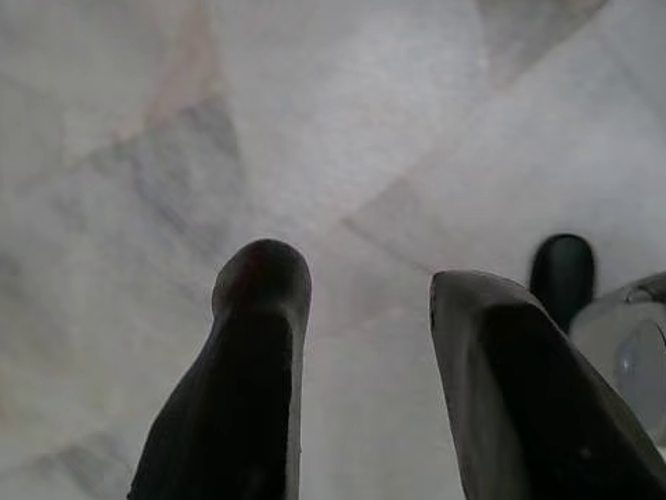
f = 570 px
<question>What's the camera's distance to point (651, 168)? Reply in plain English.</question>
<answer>About 59.8 cm from the camera.</answer>
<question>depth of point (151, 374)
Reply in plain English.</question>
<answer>68.6 cm, roughly.</answer>
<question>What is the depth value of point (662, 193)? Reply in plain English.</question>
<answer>Somewhere near 59.9 cm.</answer>
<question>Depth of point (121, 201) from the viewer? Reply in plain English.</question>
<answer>It's roughly 66.6 cm from the lens.</answer>
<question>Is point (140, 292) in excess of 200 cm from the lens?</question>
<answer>No.</answer>
